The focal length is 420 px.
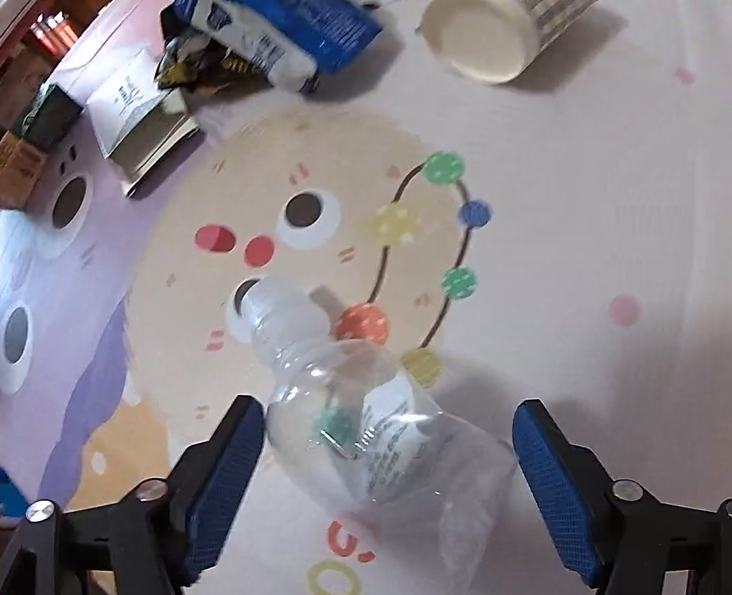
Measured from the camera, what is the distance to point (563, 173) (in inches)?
6.10

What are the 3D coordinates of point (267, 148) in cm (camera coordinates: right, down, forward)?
(-4.9, -7.3, 19.3)

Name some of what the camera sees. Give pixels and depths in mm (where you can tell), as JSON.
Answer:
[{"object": "blue carton", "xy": [268, 11], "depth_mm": 161}, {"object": "tipped paper cup", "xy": [514, 3], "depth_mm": 133}, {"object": "crushed clear plastic bottle", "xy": [370, 419]}]

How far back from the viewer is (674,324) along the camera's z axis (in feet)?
0.422

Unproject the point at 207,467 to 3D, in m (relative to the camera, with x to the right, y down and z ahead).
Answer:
(-0.034, 0.036, 0.080)

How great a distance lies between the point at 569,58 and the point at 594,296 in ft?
0.416

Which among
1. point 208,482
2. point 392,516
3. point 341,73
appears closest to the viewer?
point 208,482

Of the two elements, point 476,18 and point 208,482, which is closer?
point 208,482

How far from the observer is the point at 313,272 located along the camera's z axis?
0.168 m

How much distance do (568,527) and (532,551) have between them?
0.070 m

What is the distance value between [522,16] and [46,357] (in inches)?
12.05

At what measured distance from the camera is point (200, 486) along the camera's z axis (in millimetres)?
74

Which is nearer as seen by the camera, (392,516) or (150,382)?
(392,516)

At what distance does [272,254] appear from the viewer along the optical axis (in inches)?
6.90

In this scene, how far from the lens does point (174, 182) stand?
203 millimetres

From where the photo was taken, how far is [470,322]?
149 millimetres

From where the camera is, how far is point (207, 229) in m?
0.188
